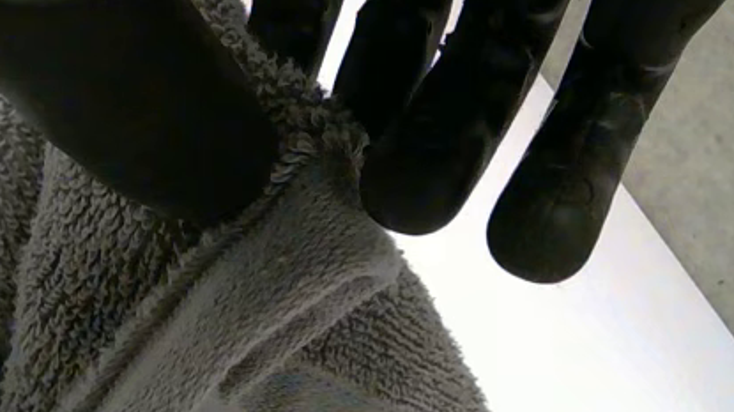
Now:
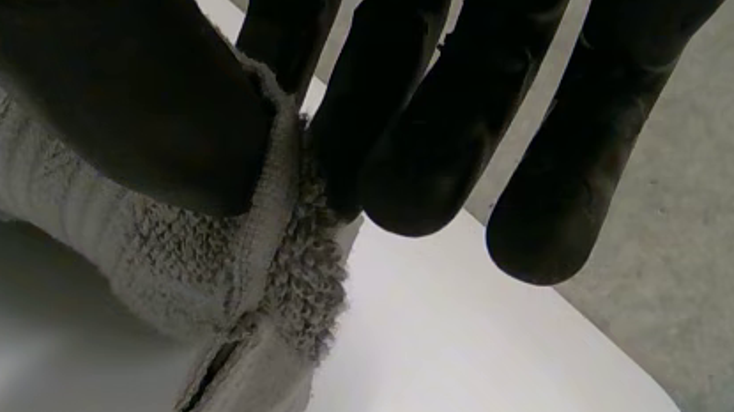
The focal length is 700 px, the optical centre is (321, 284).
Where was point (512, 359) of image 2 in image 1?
out of view
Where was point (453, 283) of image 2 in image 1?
[662, 352]
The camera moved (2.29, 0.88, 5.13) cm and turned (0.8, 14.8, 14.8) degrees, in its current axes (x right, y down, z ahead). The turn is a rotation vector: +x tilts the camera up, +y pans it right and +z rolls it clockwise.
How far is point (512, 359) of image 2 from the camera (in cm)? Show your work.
In image 1: out of view, so can't triangulate
Estimated depth ≈ 44.4 cm
